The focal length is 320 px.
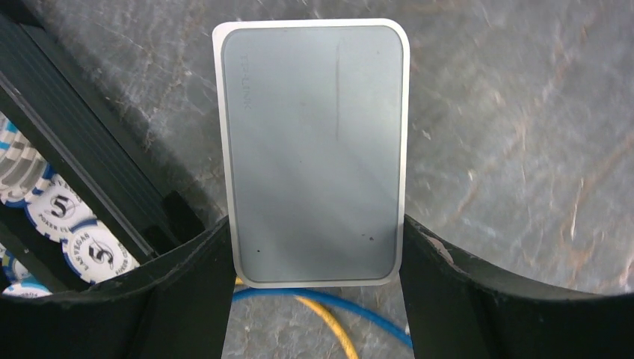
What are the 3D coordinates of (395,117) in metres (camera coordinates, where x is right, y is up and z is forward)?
(0.026, 0.023, 0.117)

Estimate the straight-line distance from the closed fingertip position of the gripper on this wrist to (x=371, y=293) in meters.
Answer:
0.081

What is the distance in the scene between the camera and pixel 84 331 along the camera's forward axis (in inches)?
1.99

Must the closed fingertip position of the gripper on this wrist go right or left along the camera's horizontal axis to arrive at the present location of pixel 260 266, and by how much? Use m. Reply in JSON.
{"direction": "left", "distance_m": 0.023}

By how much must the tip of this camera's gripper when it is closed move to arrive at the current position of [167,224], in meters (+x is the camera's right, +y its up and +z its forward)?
(-0.079, -0.005, 0.021)

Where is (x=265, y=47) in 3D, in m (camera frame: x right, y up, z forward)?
(-0.020, 0.046, 0.111)

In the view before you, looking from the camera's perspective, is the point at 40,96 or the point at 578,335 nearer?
the point at 578,335

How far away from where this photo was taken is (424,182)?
180mm

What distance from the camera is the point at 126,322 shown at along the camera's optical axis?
0.060 metres

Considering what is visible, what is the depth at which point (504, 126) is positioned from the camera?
6.59 inches

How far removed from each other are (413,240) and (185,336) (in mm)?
79

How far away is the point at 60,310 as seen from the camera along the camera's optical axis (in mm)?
45

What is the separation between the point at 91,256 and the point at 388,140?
0.530ft

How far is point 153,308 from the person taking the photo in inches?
2.75

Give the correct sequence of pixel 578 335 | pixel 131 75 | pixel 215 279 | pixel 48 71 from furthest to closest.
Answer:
pixel 131 75, pixel 48 71, pixel 215 279, pixel 578 335

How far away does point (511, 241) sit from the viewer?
18.2cm

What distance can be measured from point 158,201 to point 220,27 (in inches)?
4.11

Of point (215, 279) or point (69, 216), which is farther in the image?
point (69, 216)

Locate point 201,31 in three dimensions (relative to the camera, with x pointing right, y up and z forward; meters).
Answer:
(-0.065, 0.081, 0.174)

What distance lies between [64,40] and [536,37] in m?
0.255

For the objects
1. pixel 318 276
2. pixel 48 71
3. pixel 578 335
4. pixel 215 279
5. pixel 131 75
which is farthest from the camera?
pixel 131 75

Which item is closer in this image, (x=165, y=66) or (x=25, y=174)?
(x=25, y=174)

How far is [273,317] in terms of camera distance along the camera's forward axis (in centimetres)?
21.6

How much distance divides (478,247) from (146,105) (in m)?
0.211

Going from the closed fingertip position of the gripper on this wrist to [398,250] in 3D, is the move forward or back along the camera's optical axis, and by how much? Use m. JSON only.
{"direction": "back", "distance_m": 0.018}

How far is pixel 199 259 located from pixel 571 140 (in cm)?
18.4

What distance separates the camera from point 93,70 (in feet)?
0.615
